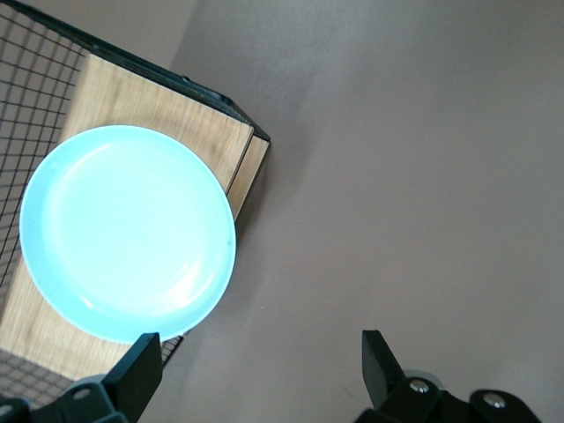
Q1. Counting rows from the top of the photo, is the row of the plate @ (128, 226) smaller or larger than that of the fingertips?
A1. smaller

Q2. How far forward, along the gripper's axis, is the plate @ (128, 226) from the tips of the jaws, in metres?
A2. 0.134 metres

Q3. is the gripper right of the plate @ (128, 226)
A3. yes

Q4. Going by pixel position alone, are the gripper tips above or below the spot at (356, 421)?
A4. above

